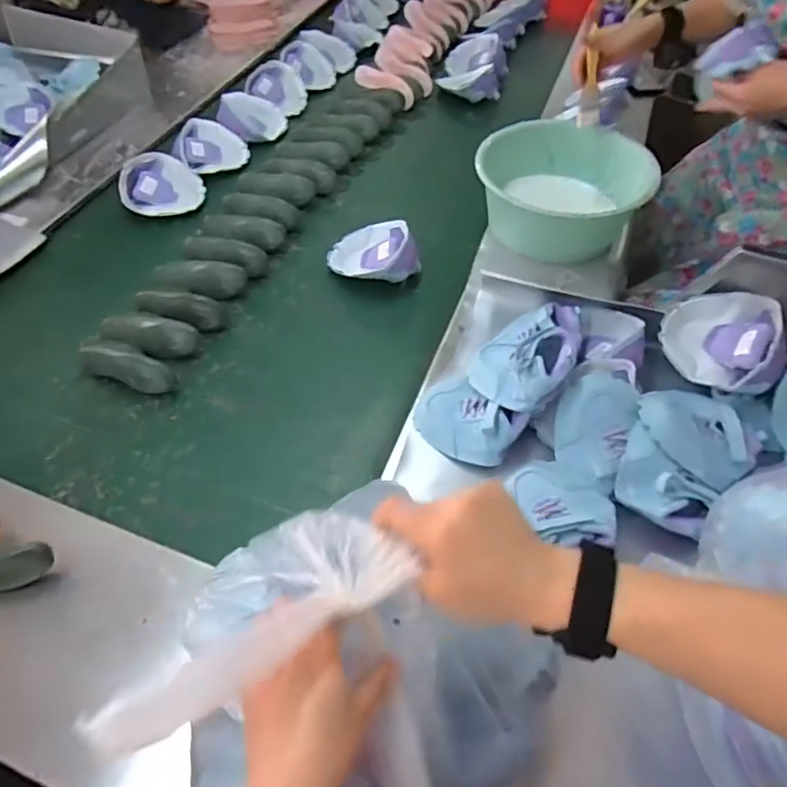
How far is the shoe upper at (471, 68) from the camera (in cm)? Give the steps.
Edge pixels: (444, 68), (508, 68)
True span: about 16.5 cm
Span in the image = 508 - 444 = 64 px
Focal length: about 570 px
Depth = focal length * true span / span in the image = 570 * 16.5 / 64 = 147.0 cm
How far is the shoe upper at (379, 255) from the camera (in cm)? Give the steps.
Edge pixels: (326, 257), (419, 257)
True span: about 16.7 cm
Span in the image = 419 - 326 = 93 px
Depth = focal length * true span / span in the image = 570 * 16.7 / 93 = 102.4 cm
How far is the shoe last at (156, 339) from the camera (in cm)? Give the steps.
Edge pixels: (100, 324), (199, 346)
True span: about 16.1 cm
Span in the image = sqrt((199 - 100)^2 + (346 - 324)^2) = 101 px
Depth = focal length * true span / span in the image = 570 * 16.1 / 101 = 90.9 cm
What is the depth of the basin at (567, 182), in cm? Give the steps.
Edge pixels: (475, 170), (660, 170)
True span: about 34.4 cm
Span in the image = 660 - 475 = 185 px
Depth = focal length * true span / span in the image = 570 * 34.4 / 185 = 106.0 cm
